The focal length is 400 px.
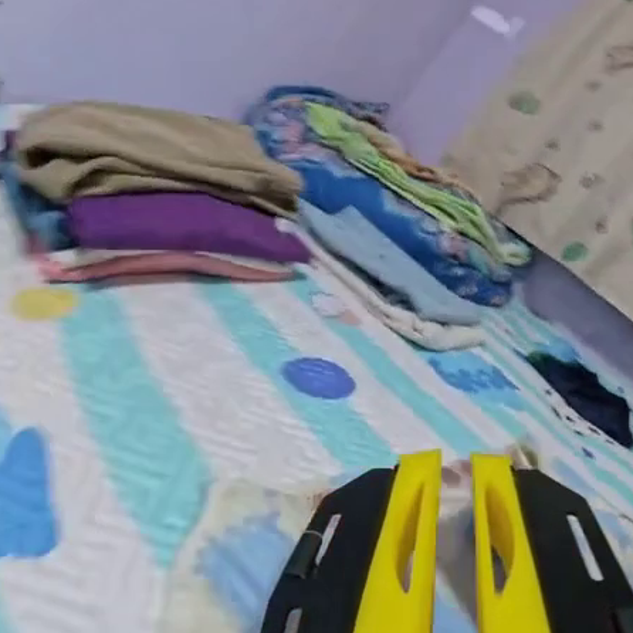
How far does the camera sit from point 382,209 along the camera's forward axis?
4.557 feet

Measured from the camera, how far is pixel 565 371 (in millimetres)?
1164

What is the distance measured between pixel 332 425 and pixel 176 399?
17.5cm

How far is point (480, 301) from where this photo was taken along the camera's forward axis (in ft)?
4.922

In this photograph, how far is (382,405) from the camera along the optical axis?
537 millimetres

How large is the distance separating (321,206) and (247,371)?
3.801 feet

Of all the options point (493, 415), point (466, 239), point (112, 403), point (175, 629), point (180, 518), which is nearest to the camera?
point (175, 629)

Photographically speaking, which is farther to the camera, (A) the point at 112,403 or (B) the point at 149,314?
(B) the point at 149,314

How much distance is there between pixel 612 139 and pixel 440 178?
778mm

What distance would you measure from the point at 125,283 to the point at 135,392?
22.0 cm

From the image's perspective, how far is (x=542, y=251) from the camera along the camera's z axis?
1.678 metres

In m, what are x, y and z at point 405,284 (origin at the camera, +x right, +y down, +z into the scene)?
(0.187, -0.073, 0.875)

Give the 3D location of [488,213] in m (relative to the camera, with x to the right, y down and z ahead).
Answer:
(0.730, -0.501, 1.718)

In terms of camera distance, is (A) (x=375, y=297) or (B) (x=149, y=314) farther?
(A) (x=375, y=297)

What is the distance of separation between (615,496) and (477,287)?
953 millimetres

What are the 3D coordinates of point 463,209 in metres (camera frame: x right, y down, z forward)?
(0.458, -0.378, 1.296)

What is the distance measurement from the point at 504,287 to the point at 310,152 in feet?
3.228

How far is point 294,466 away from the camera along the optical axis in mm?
372

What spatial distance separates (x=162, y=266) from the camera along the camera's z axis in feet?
1.914

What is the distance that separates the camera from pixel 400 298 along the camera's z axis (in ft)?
2.781

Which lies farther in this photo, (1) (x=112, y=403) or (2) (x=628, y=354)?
(2) (x=628, y=354)

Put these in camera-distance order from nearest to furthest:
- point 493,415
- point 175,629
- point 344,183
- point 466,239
point 175,629, point 493,415, point 466,239, point 344,183

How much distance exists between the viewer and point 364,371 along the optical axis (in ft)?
1.976
